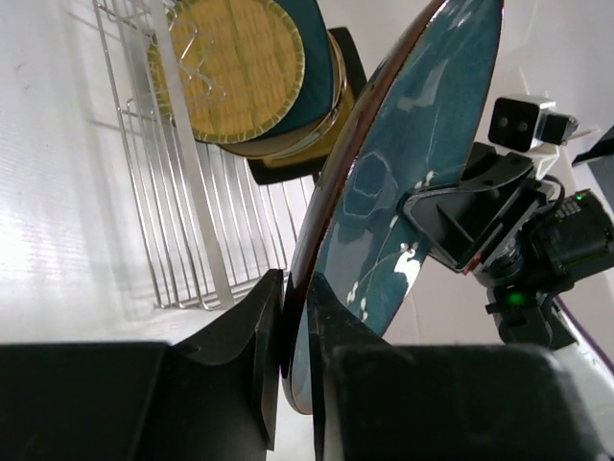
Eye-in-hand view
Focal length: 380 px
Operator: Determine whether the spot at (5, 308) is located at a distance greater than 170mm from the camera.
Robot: Yes
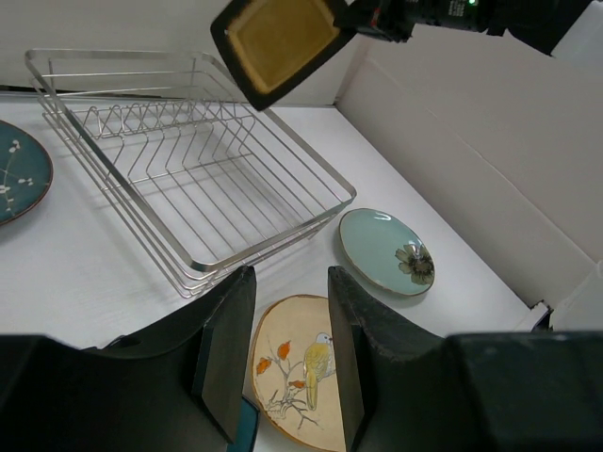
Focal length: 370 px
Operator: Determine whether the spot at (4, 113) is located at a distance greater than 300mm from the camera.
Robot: Yes
